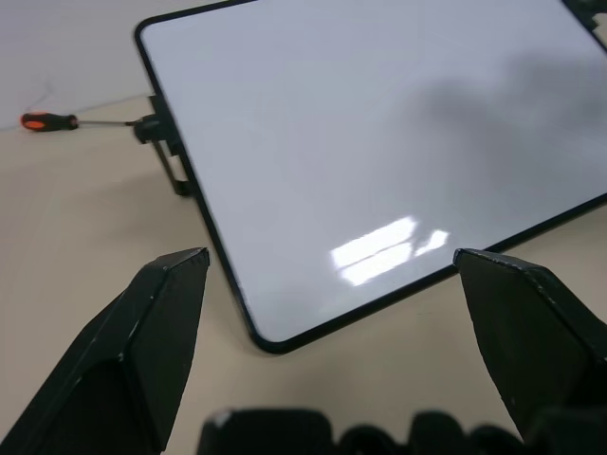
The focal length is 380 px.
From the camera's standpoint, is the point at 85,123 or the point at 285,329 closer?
the point at 285,329

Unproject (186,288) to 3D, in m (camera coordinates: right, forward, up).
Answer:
(-0.026, 0.084, -0.014)

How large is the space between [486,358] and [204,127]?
0.173 m

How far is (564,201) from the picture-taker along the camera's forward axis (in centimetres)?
20.9

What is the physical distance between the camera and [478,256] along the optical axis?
0.094 m

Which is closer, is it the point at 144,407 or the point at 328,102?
the point at 144,407

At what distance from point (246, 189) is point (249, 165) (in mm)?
14

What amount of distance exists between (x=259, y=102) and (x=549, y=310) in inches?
7.20

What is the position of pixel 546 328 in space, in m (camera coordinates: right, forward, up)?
(0.044, 0.068, -0.018)

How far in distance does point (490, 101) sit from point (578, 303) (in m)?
0.198

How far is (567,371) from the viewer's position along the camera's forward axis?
63 mm

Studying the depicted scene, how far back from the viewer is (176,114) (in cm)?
20.3

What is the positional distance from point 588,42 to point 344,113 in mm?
186

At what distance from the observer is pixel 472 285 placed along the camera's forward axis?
3.79 inches

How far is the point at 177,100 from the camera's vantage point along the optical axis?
20.6 centimetres

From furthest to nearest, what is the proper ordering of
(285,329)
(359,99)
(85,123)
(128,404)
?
(85,123) → (359,99) → (285,329) → (128,404)

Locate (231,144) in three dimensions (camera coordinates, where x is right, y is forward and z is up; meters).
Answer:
(-0.038, 0.202, 0.045)

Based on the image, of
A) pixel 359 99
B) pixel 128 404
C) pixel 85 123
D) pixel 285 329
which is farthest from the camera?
pixel 85 123

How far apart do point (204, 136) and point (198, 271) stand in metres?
0.126

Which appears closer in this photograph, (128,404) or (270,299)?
(128,404)

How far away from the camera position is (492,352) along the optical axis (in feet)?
0.281

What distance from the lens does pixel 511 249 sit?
0.713 feet

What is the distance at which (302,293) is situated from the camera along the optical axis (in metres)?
0.176
